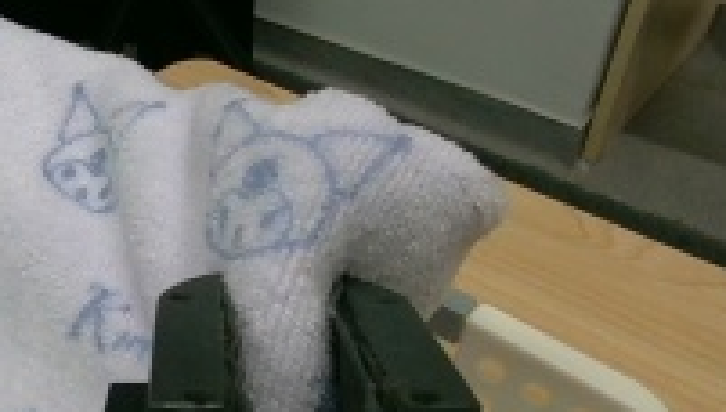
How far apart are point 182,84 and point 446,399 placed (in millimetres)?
465

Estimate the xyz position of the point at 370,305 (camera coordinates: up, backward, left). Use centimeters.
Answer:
(-1.2, -9.4, -0.1)

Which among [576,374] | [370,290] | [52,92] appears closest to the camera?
[370,290]

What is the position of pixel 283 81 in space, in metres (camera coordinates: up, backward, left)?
(0.250, -1.620, 0.166)

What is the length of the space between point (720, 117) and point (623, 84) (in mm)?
300

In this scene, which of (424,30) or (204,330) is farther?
(424,30)

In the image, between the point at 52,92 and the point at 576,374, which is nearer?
the point at 52,92

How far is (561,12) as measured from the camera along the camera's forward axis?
4.461ft

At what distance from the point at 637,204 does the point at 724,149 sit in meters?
0.233

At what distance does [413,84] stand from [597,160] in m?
0.352

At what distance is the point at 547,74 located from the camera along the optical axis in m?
1.430

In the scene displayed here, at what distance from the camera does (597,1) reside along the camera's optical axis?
1.329 m

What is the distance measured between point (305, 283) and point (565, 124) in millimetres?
1418

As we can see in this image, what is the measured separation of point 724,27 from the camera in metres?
1.890

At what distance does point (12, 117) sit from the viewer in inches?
5.51

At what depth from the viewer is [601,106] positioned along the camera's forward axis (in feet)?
4.673

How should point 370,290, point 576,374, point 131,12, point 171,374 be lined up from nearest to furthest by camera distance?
point 171,374 < point 370,290 < point 576,374 < point 131,12

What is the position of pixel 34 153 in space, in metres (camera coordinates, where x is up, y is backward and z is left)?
(0.010, -0.134, 0.059)

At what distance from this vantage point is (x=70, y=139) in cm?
13.6

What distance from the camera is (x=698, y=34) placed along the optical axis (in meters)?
1.750

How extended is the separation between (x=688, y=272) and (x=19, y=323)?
1.145 ft

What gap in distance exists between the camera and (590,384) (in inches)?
9.27

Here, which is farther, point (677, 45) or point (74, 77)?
point (677, 45)
